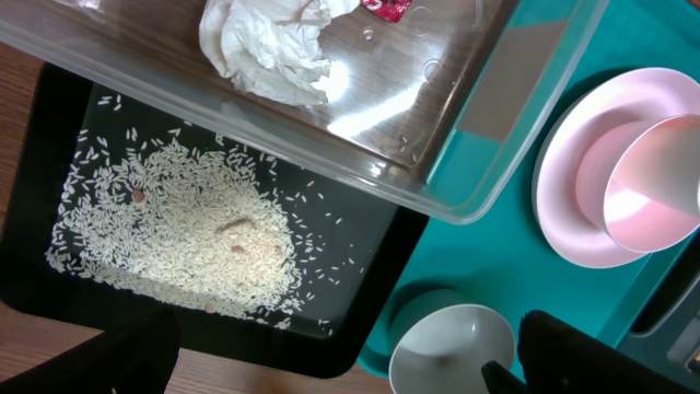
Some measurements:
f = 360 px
camera depth of the black rectangular tray seen at (x=49, y=294) (mm): 275
TCP correction for the plate seen at (x=650, y=93) (mm; use signs: + is right and up): 261, 19
the teal tray seen at (x=489, y=257) distance from fingertips (mm): 286
the black rectangular tray seen at (x=49, y=294) left/right of gripper: left
remaining TCP advance to the plate seen at (x=650, y=93) (mm): 245
